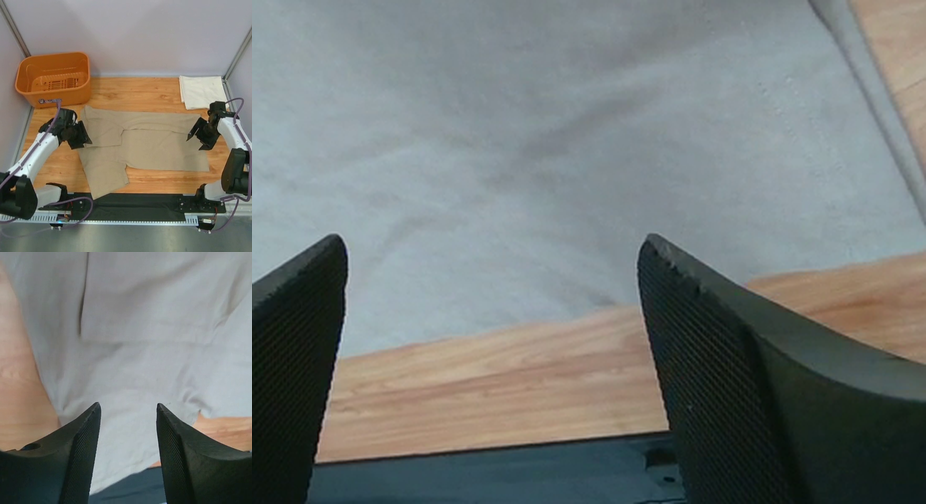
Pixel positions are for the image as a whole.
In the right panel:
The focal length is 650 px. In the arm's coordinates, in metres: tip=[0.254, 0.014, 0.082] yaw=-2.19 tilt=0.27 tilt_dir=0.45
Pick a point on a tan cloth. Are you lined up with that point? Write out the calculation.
Tan cloth: pixel (390, 10)
Spot straight below the gripper: (546, 82)
Offset right in the picture ≈ -0.047 m
Offset up in the picture ≈ 0.019 m
Picture right, in the arm's axes = (cos(yaw), sin(yaw)) = (cos(-2.19), sin(-2.19)) = (-0.580, -0.814)
Picture up, in the arm's axes = (-sin(yaw), cos(yaw)) = (0.814, -0.580)
Move = offset right · picture right + offset up · picture up = -0.047 · (-0.580, -0.814) + 0.019 · (0.814, -0.580) = (0.043, 0.027) m
New position = tip + move = (0.254, 0.014) + (0.043, 0.027) = (0.297, 0.041) m
Distance to move = √(0.043² + 0.027²) = 0.051 m
Lined up (within 0.02 m)? 0.051 ≥ 0.02, so no
